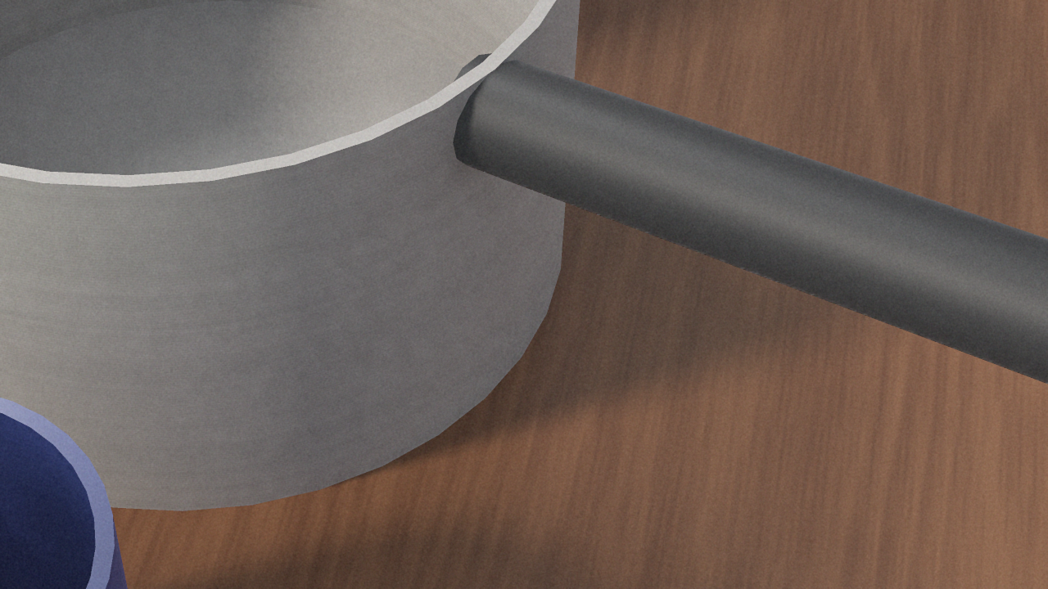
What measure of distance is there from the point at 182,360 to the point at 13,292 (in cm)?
3.4

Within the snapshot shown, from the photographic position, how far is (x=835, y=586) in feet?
1.465

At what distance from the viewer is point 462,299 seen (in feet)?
1.471

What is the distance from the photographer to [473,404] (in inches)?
18.79

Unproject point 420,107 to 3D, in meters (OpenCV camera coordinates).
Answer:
(-0.019, -0.034, 0.402)

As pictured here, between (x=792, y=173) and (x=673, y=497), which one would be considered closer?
(x=792, y=173)

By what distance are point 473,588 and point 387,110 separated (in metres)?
0.141

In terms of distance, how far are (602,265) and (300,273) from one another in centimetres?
11.3

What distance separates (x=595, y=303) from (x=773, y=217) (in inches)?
5.18

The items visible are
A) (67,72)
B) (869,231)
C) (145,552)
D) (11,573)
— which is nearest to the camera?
(869,231)

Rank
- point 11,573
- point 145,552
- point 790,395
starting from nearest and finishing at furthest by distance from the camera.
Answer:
1. point 11,573
2. point 145,552
3. point 790,395

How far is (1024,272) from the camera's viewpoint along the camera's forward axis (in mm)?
348

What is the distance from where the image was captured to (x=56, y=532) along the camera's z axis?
0.392m

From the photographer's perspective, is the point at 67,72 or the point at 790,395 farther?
the point at 67,72

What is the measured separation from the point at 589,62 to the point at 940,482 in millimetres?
152

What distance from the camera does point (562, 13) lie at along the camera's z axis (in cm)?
43.1

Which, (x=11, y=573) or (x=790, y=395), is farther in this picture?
(x=790, y=395)

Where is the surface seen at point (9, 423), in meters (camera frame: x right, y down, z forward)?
(-0.087, 0.022, 0.374)

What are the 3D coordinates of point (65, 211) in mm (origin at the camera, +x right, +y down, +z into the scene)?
(-81, -15, 393)

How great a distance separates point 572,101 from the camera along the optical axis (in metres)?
0.399

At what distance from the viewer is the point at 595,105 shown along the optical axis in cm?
39.7

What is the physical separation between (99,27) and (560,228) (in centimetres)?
14.3

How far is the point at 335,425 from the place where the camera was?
44.9 centimetres
